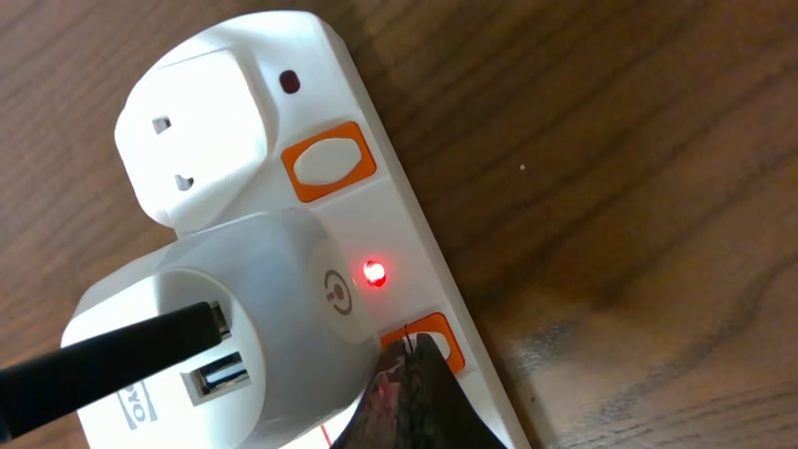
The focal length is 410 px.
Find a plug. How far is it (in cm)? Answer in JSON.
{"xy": [192, 144], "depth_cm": 11.2}
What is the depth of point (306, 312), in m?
0.07
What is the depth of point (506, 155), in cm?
11.6
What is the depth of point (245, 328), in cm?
7.3
